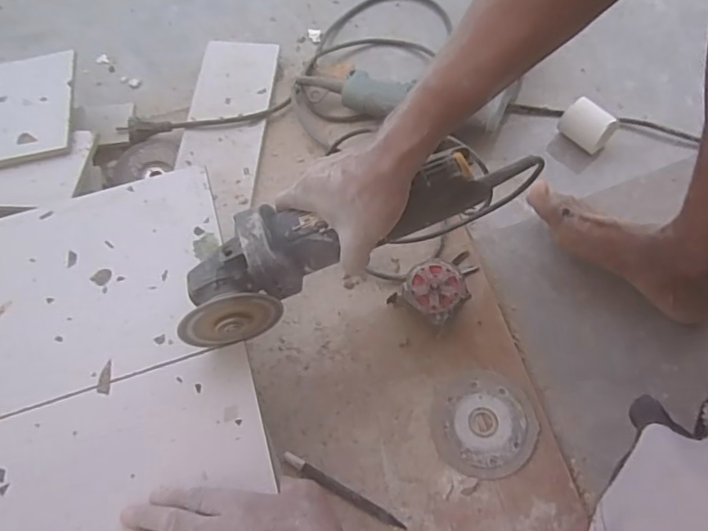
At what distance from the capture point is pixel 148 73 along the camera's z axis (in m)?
0.79

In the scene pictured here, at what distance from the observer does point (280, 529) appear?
1.290ft

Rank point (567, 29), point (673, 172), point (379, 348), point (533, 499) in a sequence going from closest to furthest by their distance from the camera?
point (567, 29), point (533, 499), point (379, 348), point (673, 172)

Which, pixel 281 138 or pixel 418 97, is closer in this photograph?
pixel 418 97

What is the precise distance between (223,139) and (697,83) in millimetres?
617

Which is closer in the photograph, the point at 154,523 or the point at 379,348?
the point at 154,523

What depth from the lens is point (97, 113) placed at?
71.1cm

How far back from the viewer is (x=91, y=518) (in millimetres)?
442

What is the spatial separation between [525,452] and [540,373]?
86 millimetres

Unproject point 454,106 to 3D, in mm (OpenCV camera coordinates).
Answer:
(72, -114, 394)

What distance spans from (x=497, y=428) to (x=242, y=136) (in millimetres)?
459

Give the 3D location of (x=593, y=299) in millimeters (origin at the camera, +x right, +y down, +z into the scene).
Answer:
(265, 38, 612)

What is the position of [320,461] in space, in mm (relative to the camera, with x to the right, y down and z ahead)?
(-33, 195, 548)

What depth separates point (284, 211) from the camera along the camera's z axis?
0.48 metres

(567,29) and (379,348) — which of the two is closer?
(567,29)

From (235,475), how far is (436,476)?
203 mm

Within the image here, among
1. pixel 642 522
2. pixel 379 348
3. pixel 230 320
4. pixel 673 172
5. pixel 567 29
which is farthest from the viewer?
pixel 673 172

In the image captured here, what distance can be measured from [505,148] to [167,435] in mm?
516

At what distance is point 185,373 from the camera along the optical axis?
0.48 m

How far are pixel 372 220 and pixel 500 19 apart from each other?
165mm

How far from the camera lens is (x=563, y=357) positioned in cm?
59.0

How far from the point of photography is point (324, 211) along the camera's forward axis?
1.459 ft

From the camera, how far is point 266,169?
688mm
